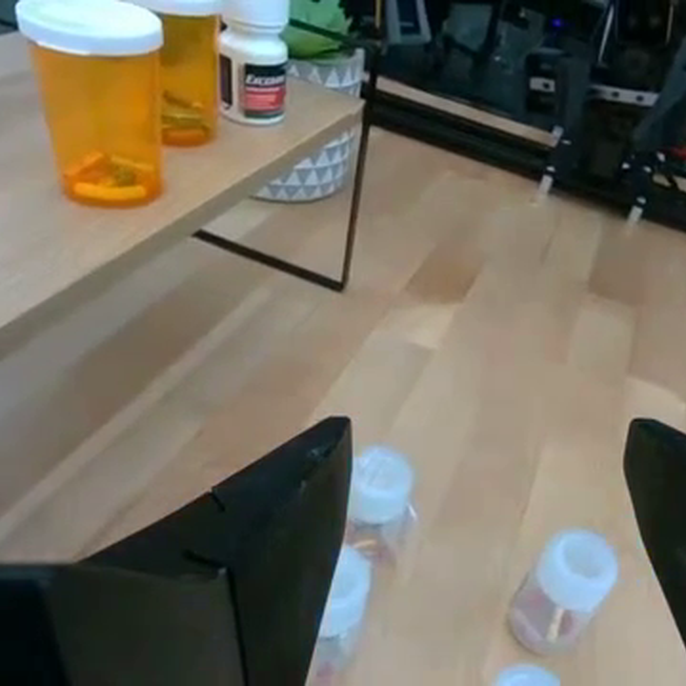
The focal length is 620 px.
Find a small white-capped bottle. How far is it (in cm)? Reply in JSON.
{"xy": [572, 578], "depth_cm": 26.3}
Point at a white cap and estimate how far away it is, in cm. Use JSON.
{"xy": [86, 37], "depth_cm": 20.1}
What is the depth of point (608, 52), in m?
0.53
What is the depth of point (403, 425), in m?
0.40
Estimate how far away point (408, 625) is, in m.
0.29
